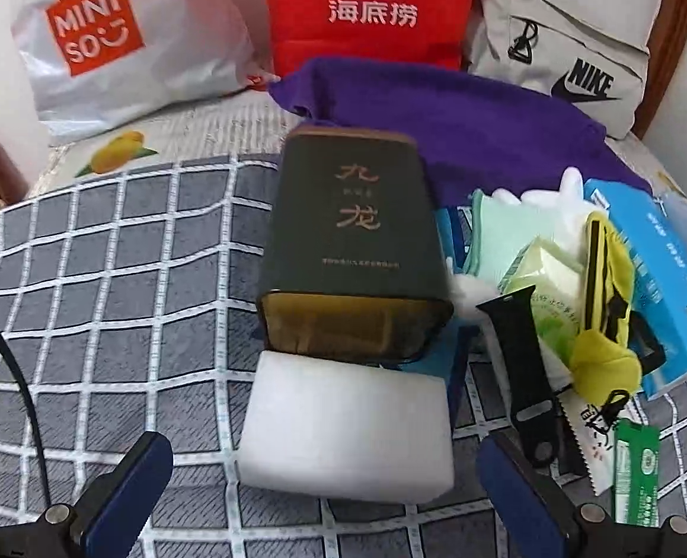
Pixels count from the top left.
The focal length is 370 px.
Depth difference? the purple towel at [451, 121] vs. the grid-patterned bed cover at [95, 305]. Answer in cm. Answer: About 15.0 centimetres
The white foam block at [347, 424] or the dark green tin box at [356, 246]: which one is nearer the camera? Answer: The white foam block
Are the camera and the point at [576, 223] more than 50 centimetres apart? Write 1 for yes and 0 for no. Answer: 0
Tell me the distance between the camera and the black watch strap at [528, 370]. Answer in cm. Answer: About 16.0 centimetres
how far is it the yellow pouch at [605, 305] to the white foam block at [347, 424]
Answer in cm. Answer: About 14.3 centimetres
distance camera the yellow pouch at [605, 305]
Answer in cm. Answer: About 15.3 centimetres
Measure the purple towel at [451, 121] to the point at [576, 223], straight line. Answer in cm. Answer: About 17.7 centimetres
What's the z-distance of the point at [248, 481] from the camera in cm? Answer: About 12.1 centimetres
